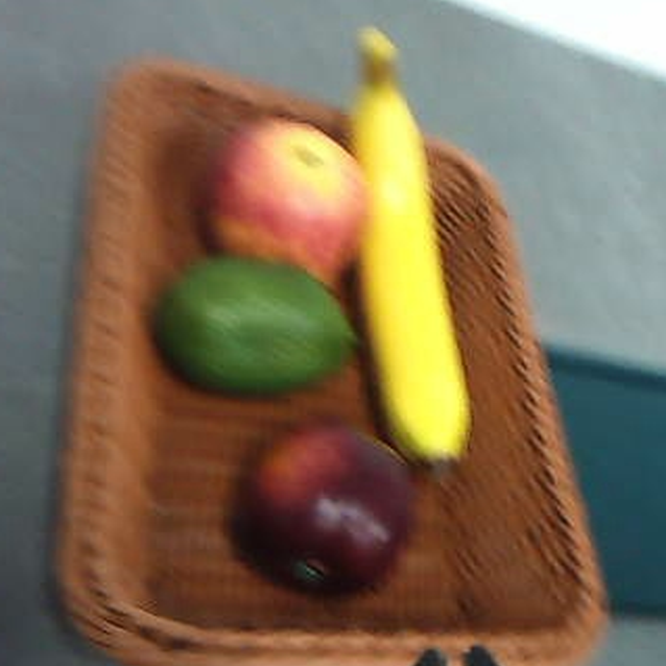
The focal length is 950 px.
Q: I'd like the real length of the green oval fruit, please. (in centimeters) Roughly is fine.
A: 8 centimeters
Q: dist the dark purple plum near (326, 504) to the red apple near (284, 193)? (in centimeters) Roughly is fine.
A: 14 centimeters
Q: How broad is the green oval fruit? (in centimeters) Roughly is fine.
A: 5 centimeters
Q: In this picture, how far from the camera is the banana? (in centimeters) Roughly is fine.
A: 42 centimeters
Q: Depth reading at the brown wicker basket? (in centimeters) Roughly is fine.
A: 36 centimeters
